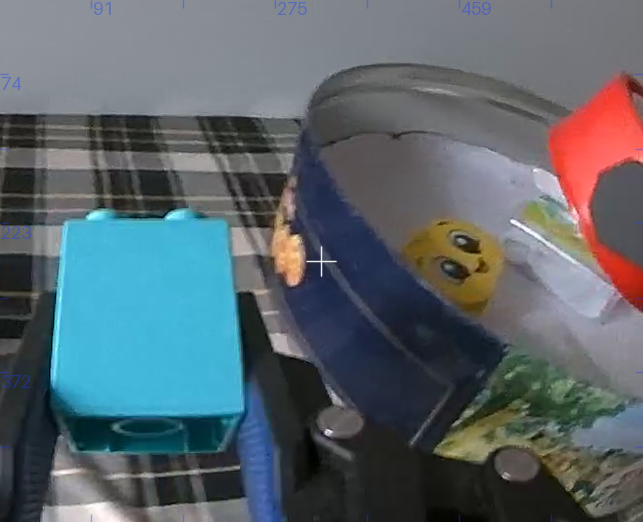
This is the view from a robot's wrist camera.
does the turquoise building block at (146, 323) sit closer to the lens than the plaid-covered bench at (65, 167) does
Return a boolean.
True
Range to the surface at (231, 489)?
About 0.180 meters
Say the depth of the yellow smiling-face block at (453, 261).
About 0.245 meters
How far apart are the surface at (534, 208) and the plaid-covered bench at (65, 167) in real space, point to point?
About 0.256 meters
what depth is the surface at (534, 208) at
About 0.315 meters
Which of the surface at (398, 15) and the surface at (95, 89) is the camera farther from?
The surface at (398, 15)
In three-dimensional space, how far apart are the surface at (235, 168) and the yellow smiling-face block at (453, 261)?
About 0.145 meters
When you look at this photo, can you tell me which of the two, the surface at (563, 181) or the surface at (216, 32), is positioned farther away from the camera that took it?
The surface at (216, 32)
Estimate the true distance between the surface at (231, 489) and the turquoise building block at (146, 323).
About 0.107 meters
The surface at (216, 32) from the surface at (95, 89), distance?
About 0.084 meters
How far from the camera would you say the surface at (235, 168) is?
About 0.330 meters
